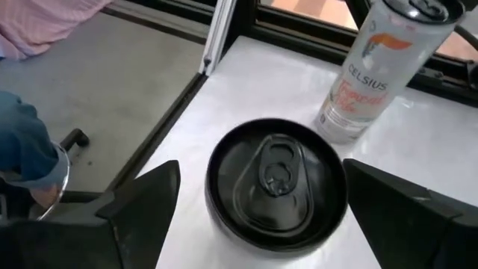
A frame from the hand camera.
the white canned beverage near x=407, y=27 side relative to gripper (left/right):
right
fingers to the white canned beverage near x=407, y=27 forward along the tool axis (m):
0.087
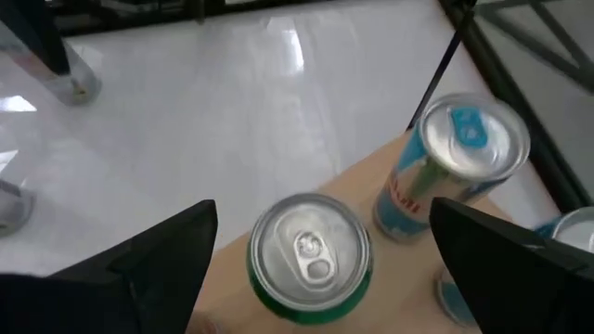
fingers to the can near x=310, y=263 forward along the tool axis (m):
0.019
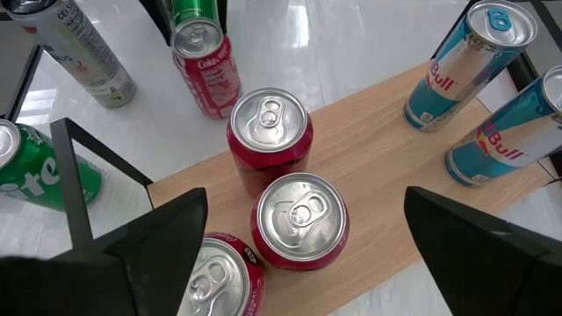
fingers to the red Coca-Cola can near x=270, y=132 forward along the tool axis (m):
0.096
